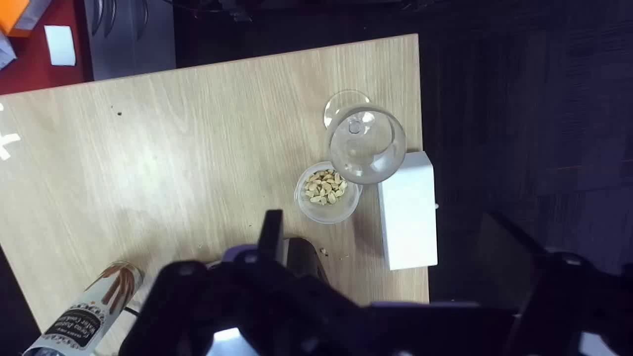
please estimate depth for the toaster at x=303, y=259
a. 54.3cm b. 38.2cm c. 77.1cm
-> a. 54.3cm
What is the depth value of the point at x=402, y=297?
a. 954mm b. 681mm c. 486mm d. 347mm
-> b. 681mm
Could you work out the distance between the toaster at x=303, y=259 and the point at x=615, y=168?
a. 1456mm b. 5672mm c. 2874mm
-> a. 1456mm
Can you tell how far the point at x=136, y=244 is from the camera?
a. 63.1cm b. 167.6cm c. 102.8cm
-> a. 63.1cm
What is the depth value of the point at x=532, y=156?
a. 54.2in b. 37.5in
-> a. 54.2in
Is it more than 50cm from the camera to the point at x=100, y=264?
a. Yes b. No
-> a. Yes
